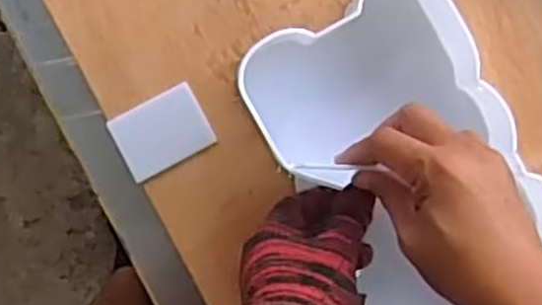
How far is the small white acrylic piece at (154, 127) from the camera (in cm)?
56.3
